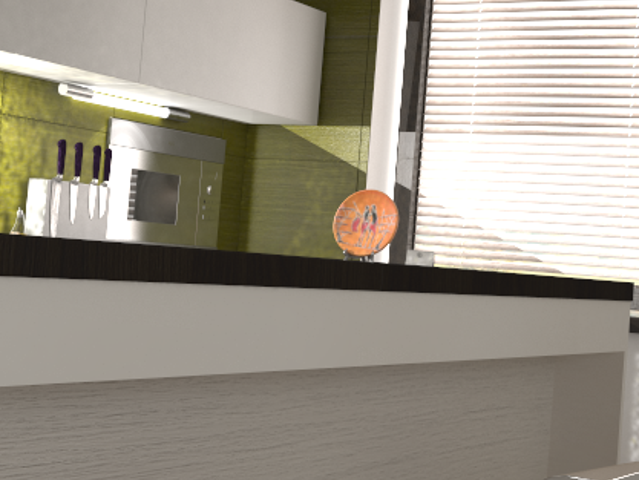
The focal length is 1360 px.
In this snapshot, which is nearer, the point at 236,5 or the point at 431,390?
the point at 431,390

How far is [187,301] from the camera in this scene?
2.09m

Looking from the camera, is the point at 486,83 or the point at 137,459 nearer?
the point at 137,459

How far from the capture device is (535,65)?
4920 millimetres

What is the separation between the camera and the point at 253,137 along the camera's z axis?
5.32 m

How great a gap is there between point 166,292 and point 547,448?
2.14 meters

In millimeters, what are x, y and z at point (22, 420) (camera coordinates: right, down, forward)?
(-453, 275, 2096)

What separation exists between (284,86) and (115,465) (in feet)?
9.24

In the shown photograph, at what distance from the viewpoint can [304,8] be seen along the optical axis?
5021 millimetres

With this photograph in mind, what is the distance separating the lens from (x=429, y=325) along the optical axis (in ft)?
9.14

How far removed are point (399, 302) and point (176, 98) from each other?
2139 millimetres

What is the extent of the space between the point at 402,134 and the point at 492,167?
1.26 feet

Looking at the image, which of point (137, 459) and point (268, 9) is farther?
point (268, 9)

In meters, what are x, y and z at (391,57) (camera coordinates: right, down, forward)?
(0.27, -0.69, 5.15)

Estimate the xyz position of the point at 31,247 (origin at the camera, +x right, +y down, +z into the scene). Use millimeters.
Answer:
(-377, 10, 1790)

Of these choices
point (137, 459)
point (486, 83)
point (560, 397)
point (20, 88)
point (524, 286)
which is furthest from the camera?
point (486, 83)

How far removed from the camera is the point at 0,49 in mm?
3745

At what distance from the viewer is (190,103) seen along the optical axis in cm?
473

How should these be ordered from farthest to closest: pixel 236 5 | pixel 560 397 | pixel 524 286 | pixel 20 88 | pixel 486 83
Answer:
pixel 486 83 > pixel 236 5 > pixel 20 88 > pixel 560 397 > pixel 524 286

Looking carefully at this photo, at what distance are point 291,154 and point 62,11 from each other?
1469 mm

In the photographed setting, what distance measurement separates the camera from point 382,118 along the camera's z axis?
5.12m

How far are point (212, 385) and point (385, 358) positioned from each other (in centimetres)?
35

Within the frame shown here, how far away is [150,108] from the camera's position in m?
4.77
